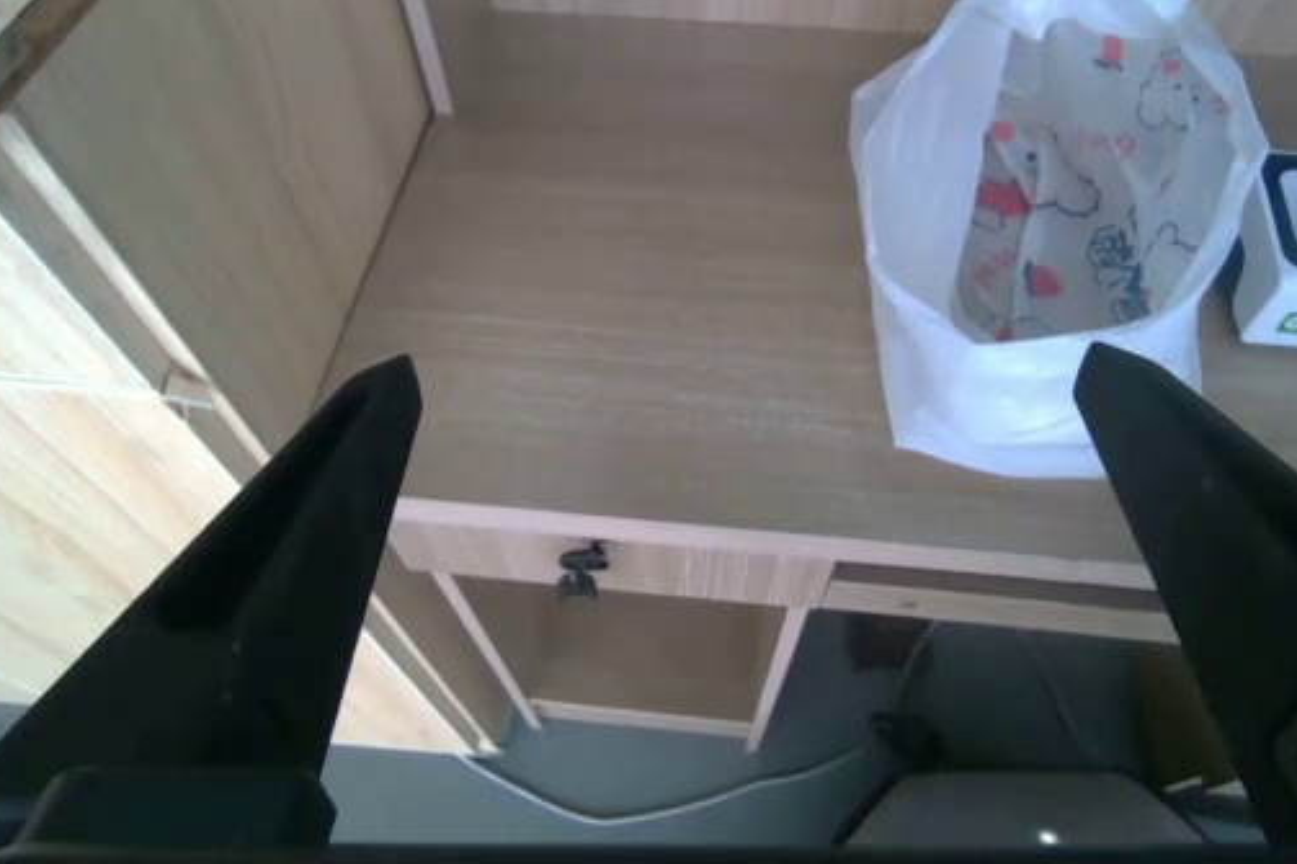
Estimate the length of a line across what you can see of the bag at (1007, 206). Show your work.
Actual size ≈ 19.7 cm
Edge pixels: (862, 206), (1241, 206)
Size in the image = 1241 - 862 = 379 px
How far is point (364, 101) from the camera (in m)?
0.541
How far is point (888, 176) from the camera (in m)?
0.492
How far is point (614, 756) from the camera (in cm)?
106.0
